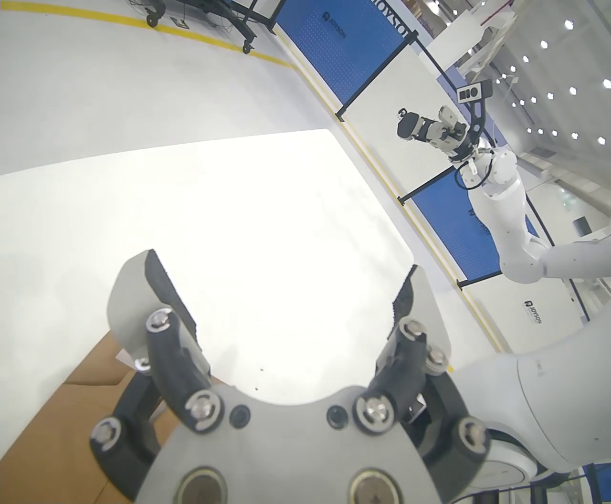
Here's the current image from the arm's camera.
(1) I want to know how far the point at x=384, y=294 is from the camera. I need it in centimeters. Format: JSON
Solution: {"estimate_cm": 60.7}
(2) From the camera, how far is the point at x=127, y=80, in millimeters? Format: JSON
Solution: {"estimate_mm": 1120}
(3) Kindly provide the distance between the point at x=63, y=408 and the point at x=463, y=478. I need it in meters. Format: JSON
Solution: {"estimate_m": 0.255}
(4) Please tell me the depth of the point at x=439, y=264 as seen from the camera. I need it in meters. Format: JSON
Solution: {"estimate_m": 3.018}
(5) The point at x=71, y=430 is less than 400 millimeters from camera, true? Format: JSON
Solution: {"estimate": true}
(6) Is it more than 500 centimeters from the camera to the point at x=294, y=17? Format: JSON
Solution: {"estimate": false}
